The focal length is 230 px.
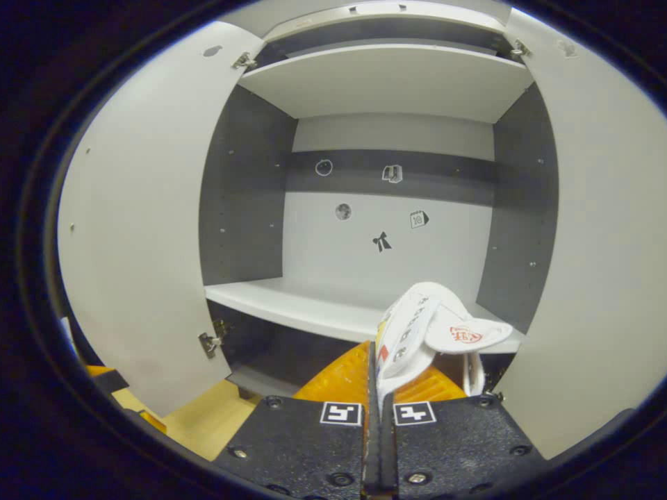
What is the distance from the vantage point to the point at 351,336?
0.234 m

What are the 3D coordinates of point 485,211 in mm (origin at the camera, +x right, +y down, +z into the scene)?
(314, -97, 380)

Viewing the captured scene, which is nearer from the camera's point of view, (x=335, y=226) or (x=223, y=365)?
(x=223, y=365)

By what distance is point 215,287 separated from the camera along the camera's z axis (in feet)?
1.119

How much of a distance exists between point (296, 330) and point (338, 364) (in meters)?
0.482

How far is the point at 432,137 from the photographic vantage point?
1.302 feet

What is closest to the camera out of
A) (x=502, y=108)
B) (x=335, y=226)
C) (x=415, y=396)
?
(x=415, y=396)

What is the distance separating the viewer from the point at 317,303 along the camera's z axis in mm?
352

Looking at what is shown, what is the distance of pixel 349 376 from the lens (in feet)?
0.326

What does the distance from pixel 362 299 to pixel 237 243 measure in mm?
272

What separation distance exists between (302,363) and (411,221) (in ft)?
1.379

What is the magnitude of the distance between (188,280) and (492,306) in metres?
0.518

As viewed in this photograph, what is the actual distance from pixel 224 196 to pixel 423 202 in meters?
0.395

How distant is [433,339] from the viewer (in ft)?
0.342

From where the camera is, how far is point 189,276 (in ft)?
0.951

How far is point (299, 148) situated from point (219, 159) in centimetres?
25.3

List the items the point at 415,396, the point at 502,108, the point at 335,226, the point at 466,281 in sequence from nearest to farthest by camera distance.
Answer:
the point at 415,396, the point at 502,108, the point at 466,281, the point at 335,226

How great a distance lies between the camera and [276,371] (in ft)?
1.247

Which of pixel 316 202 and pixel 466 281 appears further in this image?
pixel 316 202

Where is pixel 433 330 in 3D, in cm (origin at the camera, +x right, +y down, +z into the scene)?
(5.7, 5.4, 11.1)

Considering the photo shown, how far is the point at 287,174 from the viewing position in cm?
53.3

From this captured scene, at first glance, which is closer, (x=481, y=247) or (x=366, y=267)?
(x=481, y=247)

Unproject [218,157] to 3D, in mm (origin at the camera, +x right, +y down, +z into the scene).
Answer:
(-205, -176, 310)
